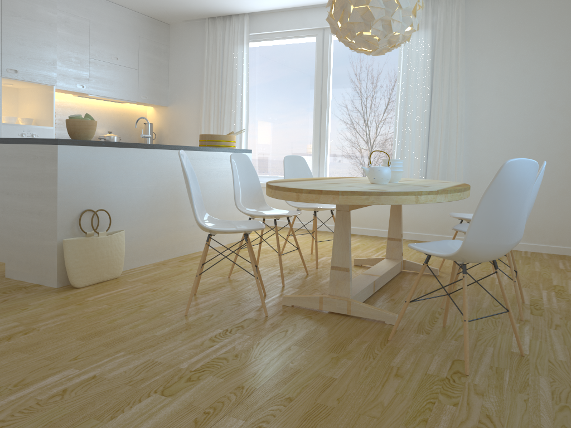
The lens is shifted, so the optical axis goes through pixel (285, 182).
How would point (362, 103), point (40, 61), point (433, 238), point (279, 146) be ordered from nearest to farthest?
point (40, 61)
point (433, 238)
point (362, 103)
point (279, 146)

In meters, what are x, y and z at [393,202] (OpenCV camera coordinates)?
(0.53, 0.10, 2.40)

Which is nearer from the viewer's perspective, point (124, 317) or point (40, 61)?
point (124, 317)

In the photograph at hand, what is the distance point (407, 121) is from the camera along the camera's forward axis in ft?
17.8

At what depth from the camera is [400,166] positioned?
3.31 metres

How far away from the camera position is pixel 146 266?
3.83 meters

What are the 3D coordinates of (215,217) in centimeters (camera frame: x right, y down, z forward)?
(-67, 33, 469)

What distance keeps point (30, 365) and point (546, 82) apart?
4.95 meters

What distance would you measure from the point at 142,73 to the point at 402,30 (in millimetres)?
4319

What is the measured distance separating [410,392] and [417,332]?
69 centimetres

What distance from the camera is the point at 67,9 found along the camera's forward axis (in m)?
5.45

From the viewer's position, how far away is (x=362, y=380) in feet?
6.40

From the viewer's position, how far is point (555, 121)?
487 cm

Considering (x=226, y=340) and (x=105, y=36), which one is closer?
(x=226, y=340)

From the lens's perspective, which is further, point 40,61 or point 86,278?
point 40,61

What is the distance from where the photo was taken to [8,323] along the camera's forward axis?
2.48 m

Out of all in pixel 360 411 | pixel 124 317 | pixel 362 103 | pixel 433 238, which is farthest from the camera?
pixel 362 103

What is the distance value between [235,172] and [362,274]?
115 cm

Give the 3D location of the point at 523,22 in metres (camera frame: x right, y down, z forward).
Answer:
(2.40, -1.62, 4.97)

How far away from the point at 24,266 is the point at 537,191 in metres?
3.24

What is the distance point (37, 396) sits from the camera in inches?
68.9

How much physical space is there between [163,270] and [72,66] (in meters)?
3.07

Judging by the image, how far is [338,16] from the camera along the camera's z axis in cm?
319
